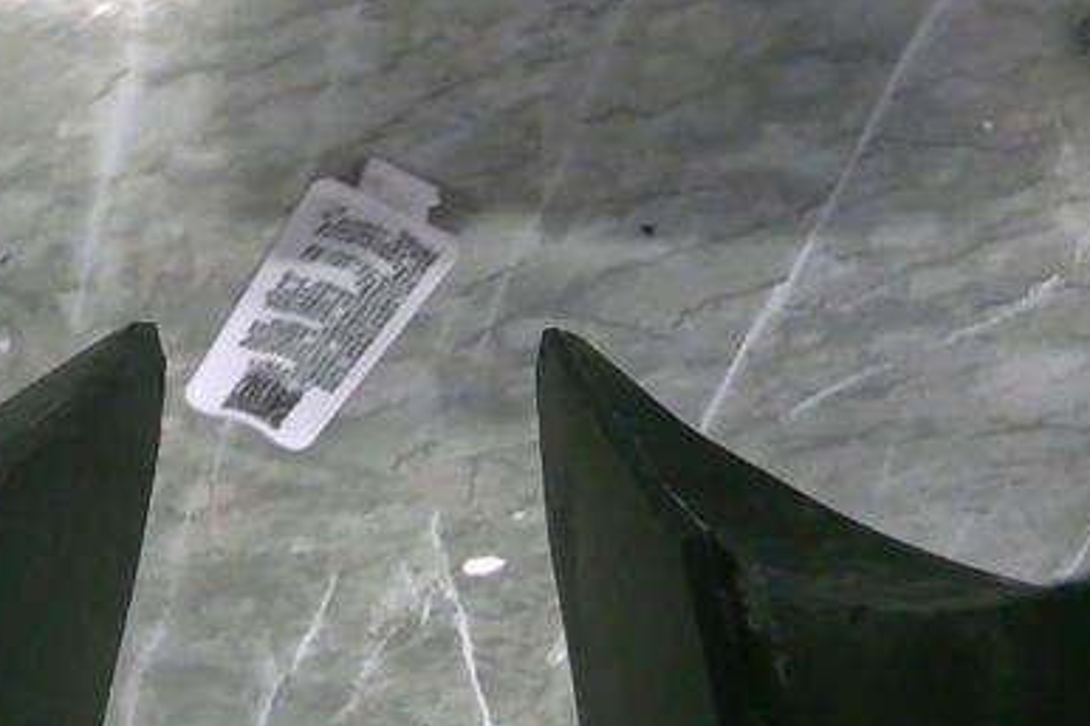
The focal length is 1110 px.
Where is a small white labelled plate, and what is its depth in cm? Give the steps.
Pixel: (323, 312)
Edge pixels: (264, 264), (388, 347)
Apparent size = sqrt((388 - 264)^2 + (347 - 264)^2) = 149 px
Actual size: about 2.5 cm
Distance = focal length * actual size / apparent size = 1110 * 2.5 / 149 = 18.6 cm
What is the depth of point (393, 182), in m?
0.165
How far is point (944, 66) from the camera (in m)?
0.150
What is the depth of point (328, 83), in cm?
15.7
